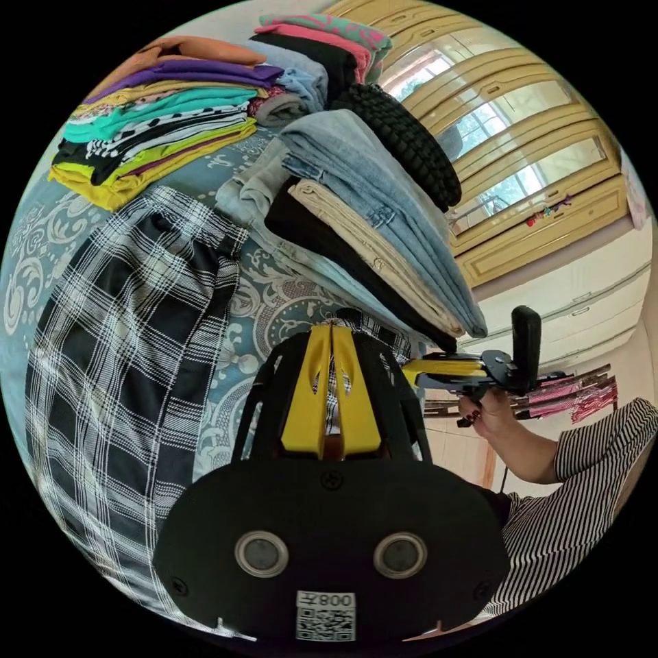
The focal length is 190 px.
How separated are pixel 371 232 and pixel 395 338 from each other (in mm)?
195

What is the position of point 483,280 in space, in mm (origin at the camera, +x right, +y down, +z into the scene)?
(1068, -389, 1090)

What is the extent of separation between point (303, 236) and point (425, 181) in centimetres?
41.2

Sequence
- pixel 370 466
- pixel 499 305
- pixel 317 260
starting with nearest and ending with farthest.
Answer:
1. pixel 370 466
2. pixel 317 260
3. pixel 499 305

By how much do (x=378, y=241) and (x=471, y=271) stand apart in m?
1.260

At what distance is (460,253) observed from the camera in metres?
0.994

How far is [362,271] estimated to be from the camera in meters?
0.256

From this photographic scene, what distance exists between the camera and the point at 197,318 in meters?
0.175

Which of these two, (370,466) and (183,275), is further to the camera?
(183,275)

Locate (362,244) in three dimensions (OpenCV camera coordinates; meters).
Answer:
(0.038, -0.117, 0.231)

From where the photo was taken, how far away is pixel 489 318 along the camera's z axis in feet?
4.376

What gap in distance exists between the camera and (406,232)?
19.2 cm

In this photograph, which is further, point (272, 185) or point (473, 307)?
point (473, 307)

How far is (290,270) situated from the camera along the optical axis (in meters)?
0.267

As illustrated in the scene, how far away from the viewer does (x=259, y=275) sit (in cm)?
23.8

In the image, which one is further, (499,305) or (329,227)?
(499,305)

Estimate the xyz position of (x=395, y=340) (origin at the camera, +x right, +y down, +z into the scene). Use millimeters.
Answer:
(114, 10, 339)

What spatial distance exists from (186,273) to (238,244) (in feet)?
0.240

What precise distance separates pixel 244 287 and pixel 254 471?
8.73 inches

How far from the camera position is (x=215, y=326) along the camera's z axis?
179 millimetres

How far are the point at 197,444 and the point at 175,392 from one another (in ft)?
0.189

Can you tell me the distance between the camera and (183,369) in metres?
0.159

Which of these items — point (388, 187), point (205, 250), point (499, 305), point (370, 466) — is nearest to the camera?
point (370, 466)
